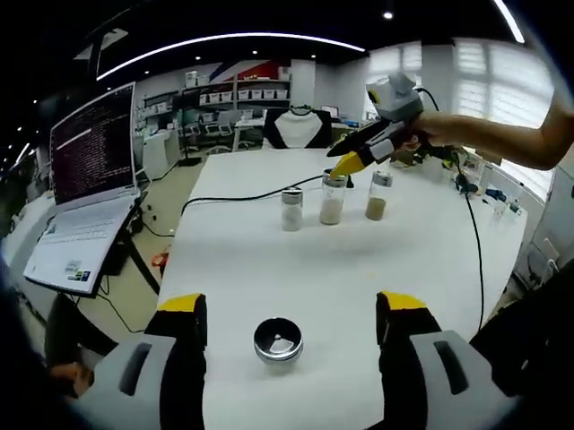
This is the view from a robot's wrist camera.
In this photo, of the spot at <197, 80> and the white table near <269, 268>, the one closer to the camera is the white table near <269, 268>.
In this photo, of the spot at <330, 191> and the seasoning bottle near <278, 339>, the one closer to the camera is the seasoning bottle near <278, 339>.
In this photo, of the spot at <331, 219> and the spot at <190, 287>, the one closer to the camera is the spot at <190, 287>.
In this photo, of the spot at <165, 108> and the spot at <338, 71>, the one closer to the camera is the spot at <165, 108>.
Between the seasoning bottle near <278, 339> and the white table near <269, 268>, the distance is 19.1 centimeters.
The spot at <300, 91> lies at roughly 414.2 centimeters from the camera.
The distance of the spot at <330, 191> from the spot at <338, 71> is about 554.0 centimeters.
